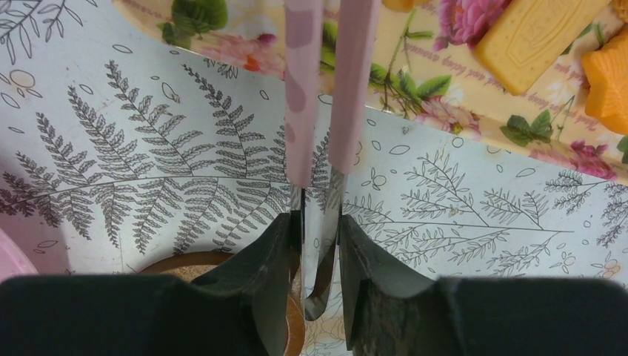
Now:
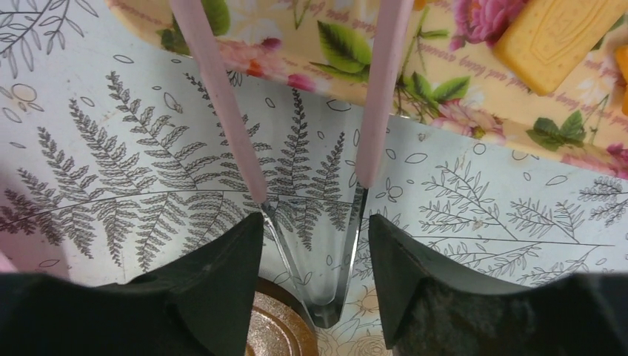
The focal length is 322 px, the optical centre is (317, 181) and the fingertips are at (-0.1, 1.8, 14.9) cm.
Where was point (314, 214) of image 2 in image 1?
[303, 200]
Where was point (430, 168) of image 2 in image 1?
[412, 159]
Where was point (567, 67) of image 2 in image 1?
[539, 70]
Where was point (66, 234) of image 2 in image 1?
[64, 216]
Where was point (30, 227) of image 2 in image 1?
[29, 209]
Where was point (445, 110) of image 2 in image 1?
[427, 106]
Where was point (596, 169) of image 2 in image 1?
[559, 163]
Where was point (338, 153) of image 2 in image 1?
[327, 144]
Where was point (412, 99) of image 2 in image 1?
[398, 95]
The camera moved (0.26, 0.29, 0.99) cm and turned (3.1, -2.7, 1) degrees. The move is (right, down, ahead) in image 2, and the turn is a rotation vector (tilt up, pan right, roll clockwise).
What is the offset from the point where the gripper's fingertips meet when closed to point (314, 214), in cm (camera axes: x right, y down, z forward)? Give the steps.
In image 1: (303, 200)
Lens distortion: small
Without the rotation = (303, 200) rotated by (-3.1, 2.7, -1) degrees = (319, 218)
Shift in x = 319 - 314 = 5 px, too small to triangulate
Estimated depth ≈ 15.5 cm
Right of the camera = (x - centre x) · depth / focal length = (314 - 317) · 15.5 / 322 = -0.1 cm
Down from the camera = (y - centre y) · depth / focal length = (214 - 181) · 15.5 / 322 = 1.6 cm
Offset = (right, down, depth) - fingertips = (-0.1, 1.6, 15.5) - (-0.1, 1.8, 14.9) = (0.0, -0.2, 0.6) cm
Would the fingertips close on that exact spot? maybe
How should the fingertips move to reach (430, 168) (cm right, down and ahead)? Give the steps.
In image 1: (412, 159)
Lens distortion: small
Without the rotation = (412, 159) rotated by (-3.1, 2.7, -1) degrees = (428, 174)
Shift in y = 174 - 168 = 6 px, too small to triangulate
Estimated depth ≈ 15.4 cm
Right of the camera = (x - centre x) · depth / focal length = (430 - 317) · 15.4 / 322 = 5.4 cm
Down from the camera = (y - centre y) · depth / focal length = (168 - 181) · 15.4 / 322 = -0.6 cm
Offset = (right, down, depth) - fingertips = (5.4, -0.6, 15.4) - (-0.1, 1.8, 14.9) = (5.5, -2.4, 0.5) cm
Would the fingertips close on that exact spot? no
